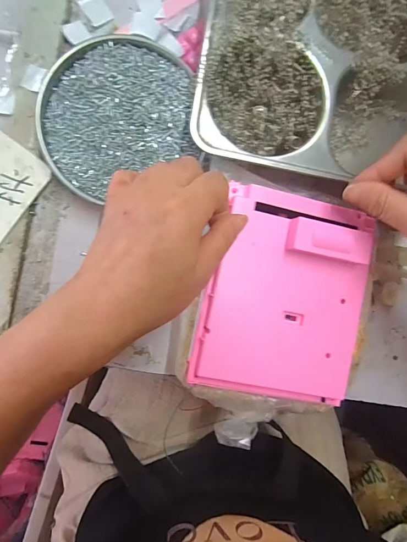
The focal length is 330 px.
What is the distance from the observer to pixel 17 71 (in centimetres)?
27.0

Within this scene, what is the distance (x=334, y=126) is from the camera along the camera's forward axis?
308 mm

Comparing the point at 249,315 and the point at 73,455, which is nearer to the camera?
the point at 249,315

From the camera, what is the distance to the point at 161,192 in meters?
0.199

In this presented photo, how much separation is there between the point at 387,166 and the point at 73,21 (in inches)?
11.02

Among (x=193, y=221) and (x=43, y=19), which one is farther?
(x=43, y=19)

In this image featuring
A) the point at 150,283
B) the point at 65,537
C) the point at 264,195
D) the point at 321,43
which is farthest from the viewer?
the point at 65,537

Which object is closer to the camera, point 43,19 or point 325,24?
point 43,19

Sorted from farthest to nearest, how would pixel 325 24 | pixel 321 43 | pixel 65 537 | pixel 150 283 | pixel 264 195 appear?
1. pixel 65 537
2. pixel 325 24
3. pixel 321 43
4. pixel 264 195
5. pixel 150 283

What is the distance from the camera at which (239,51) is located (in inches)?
10.26

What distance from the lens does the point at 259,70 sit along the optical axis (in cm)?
25.7

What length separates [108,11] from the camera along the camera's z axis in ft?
0.941

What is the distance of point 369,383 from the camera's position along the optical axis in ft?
1.066

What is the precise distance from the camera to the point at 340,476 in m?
0.409

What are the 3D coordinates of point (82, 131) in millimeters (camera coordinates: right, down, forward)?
(-100, -115, 274)

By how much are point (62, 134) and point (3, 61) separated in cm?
7.6

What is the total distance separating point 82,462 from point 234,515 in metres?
0.224

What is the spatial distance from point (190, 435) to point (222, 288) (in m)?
0.203

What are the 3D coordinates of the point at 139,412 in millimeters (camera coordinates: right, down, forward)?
(-69, 154, 359)

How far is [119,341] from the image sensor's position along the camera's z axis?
0.188 meters

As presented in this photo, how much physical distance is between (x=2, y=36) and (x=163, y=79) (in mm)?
133

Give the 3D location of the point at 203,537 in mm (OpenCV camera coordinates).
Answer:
(0, 173, 214)

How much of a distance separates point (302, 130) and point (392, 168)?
8.5 centimetres
